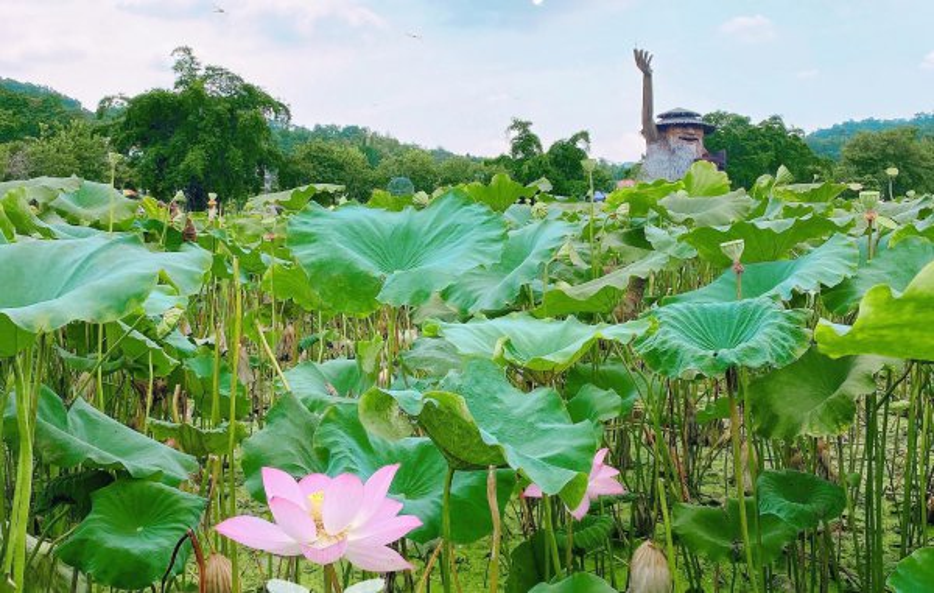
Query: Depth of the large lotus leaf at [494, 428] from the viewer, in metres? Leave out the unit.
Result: 2.59
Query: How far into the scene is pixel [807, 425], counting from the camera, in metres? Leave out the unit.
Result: 2.69
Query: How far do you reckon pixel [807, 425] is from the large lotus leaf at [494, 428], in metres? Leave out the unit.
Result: 0.62
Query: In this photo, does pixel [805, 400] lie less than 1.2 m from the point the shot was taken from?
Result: Nope
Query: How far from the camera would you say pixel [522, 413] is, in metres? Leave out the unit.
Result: 2.60
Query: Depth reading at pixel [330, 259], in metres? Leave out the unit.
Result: 2.71
